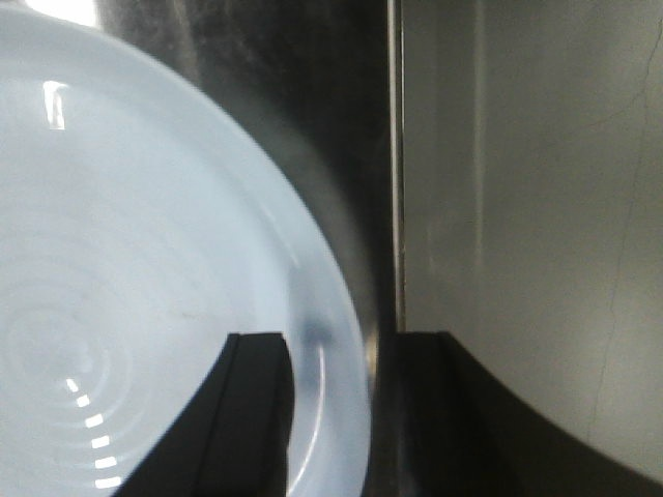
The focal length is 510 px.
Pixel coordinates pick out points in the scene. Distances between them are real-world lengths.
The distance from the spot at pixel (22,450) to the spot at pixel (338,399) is 0.111 m.
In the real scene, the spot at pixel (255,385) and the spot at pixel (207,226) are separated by 0.058 m, point to point.
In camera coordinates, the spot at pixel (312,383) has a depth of 0.138 m.
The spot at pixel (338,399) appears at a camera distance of 0.133 m.
